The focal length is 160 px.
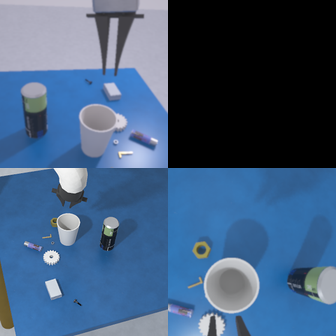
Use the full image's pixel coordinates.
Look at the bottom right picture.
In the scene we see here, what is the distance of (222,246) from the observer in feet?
1.06

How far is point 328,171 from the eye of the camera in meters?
0.39

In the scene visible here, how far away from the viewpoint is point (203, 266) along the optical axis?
314mm

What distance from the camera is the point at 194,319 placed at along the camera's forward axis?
29.6cm

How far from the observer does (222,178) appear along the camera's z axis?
0.35 meters

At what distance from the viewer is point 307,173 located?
380mm

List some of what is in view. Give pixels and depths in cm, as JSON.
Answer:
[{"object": "gear", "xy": [205, 324], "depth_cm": 28.7}, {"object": "battery", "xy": [178, 310], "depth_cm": 27.7}, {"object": "cup", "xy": [231, 285], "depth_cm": 31.3}, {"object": "hex key", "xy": [197, 283], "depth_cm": 30.3}, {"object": "can", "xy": [317, 283], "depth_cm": 20.6}, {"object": "nut", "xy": [198, 247], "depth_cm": 30.8}]

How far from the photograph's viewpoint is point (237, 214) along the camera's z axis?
33.8 centimetres
